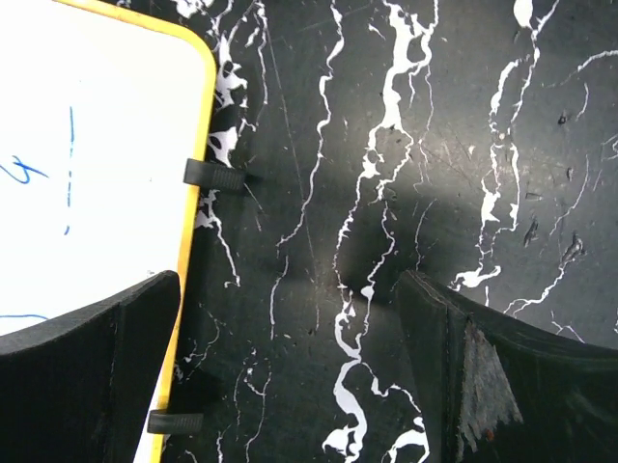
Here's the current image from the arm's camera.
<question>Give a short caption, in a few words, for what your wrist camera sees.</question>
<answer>Whiteboard on a marble-patterned surface</answer>
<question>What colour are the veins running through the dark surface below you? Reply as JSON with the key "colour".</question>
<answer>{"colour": "white"}</answer>
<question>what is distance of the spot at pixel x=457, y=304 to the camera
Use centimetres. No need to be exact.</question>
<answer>10</answer>
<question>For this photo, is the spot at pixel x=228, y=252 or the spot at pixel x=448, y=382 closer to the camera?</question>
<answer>spot at pixel x=448, y=382</answer>
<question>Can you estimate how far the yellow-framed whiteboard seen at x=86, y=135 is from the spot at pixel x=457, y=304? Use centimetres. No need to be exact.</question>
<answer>18</answer>
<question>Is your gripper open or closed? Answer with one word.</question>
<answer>Open</answer>
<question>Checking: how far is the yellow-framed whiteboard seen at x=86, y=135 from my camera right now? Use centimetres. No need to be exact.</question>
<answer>19</answer>
